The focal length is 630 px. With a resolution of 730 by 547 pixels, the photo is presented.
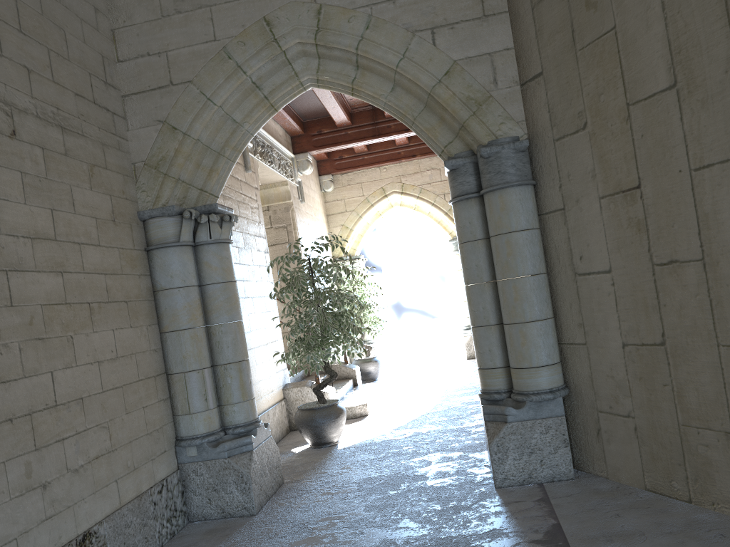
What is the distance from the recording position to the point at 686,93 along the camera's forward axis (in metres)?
2.39

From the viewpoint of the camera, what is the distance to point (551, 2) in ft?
9.83

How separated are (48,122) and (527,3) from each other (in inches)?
92.4

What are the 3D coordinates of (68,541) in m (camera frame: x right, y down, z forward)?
(-1.17, 0.94, 2.48)

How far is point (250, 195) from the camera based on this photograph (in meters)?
5.63

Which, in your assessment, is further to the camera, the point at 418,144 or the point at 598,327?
the point at 418,144

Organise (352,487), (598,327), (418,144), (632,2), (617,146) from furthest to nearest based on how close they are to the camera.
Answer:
(418,144)
(352,487)
(598,327)
(617,146)
(632,2)

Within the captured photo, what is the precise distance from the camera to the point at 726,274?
234cm

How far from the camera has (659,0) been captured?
244cm

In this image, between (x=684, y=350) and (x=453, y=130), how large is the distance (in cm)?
161

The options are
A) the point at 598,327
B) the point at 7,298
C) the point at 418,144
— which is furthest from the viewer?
the point at 418,144

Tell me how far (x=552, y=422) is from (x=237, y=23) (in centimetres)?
267

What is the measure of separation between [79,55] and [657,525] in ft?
11.1

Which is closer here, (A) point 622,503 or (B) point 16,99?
(B) point 16,99

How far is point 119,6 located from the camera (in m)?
3.48

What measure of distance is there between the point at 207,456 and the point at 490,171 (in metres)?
2.15

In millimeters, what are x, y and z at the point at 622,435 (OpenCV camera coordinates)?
(1216, 626, 2980)

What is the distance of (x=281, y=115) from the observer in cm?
673

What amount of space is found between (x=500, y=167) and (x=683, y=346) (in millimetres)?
1230

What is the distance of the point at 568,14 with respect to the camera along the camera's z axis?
2905 millimetres

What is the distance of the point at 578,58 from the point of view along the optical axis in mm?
2886

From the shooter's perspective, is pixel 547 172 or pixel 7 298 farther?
pixel 547 172

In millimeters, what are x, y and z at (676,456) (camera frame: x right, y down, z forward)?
(1328, 658, 2695)
